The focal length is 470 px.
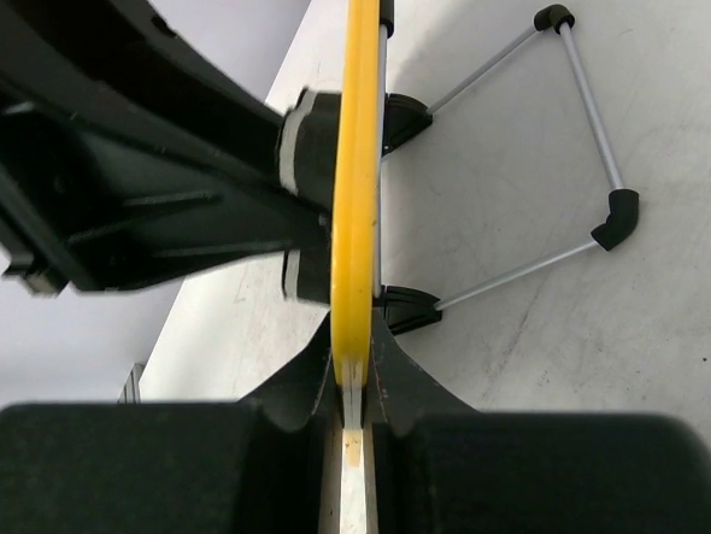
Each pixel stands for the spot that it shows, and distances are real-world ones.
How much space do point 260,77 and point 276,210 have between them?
0.676 metres

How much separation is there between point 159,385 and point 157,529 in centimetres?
69.5

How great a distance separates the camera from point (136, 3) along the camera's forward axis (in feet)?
0.491

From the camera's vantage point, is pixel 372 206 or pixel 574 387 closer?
pixel 372 206

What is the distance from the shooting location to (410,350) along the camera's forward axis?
0.269m

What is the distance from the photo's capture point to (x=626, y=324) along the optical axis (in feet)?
0.584

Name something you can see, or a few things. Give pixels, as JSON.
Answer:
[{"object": "wire stand", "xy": [612, 218]}]

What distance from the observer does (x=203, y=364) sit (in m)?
0.542

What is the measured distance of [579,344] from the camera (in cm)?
19.0

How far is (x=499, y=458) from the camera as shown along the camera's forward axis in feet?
0.102

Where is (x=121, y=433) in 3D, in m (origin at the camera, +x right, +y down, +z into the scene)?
(-0.016, 0.011, 0.032)

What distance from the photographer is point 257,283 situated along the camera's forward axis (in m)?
0.491

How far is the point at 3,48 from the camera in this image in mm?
113

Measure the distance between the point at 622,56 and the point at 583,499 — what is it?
0.815 ft

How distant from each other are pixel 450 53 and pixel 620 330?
24.3 cm

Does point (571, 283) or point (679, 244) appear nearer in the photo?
point (679, 244)

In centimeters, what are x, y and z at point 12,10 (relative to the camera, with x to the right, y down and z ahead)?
(-8.6, -6.4, 11.7)

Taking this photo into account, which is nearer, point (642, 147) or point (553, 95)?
point (642, 147)
